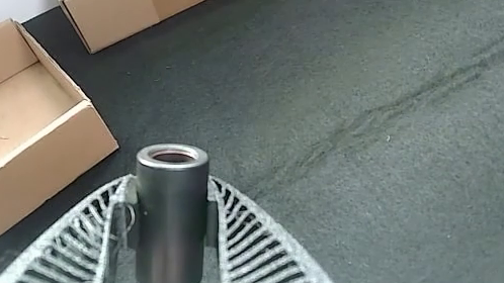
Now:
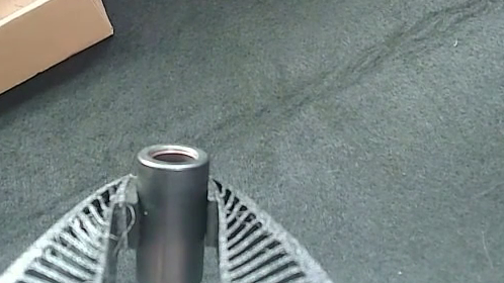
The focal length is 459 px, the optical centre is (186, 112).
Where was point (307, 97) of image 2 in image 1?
[261, 191]
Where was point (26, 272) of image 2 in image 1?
on the gripper
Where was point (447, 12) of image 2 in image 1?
[380, 110]
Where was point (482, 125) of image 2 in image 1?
[417, 214]
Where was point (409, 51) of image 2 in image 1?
[349, 146]
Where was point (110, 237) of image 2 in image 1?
on the gripper
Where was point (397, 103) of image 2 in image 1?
[341, 195]
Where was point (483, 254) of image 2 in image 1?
out of view
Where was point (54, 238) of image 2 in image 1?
on the gripper
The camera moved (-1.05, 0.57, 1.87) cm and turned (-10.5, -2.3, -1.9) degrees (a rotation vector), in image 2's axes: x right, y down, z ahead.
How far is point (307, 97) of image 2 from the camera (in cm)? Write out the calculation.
Same point in image 1: (261, 191)
Lens distortion: small
With the camera's turn undone = (261, 191) rotated by (10.5, 2.3, 1.9) degrees = (278, 109)
Shift in x = 278 - 307 = -29 px
Pixels from centre = 278 - 186 = 92 px
Depth = (focal length * move right - pixels from centre * move ahead) / shift = (459 * (-1.05) - 92 * 1.87) / (-29) = (-481.95 - 172.04) / (-29) = -653.99 / (-29) = 22.6 cm
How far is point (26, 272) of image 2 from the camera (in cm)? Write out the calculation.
Same point in image 1: it moves with the camera, so can't triangulate
Depth by eye ≈ 9.2 cm
